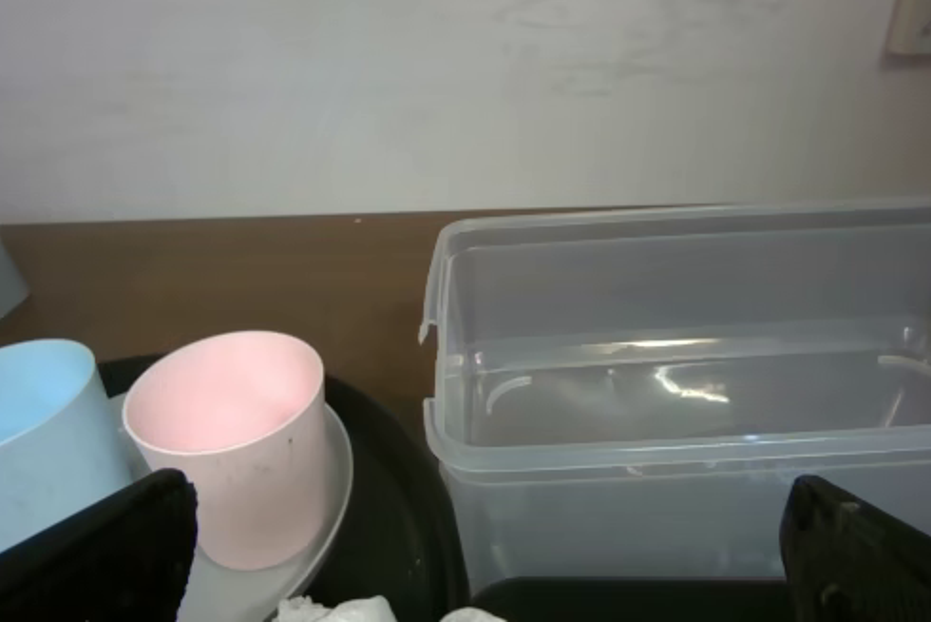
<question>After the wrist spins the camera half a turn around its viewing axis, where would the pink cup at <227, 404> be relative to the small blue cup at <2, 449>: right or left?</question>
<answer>left</answer>
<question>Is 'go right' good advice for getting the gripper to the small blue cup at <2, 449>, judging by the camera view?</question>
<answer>no</answer>
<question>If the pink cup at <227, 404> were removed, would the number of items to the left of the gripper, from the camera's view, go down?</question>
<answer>yes</answer>
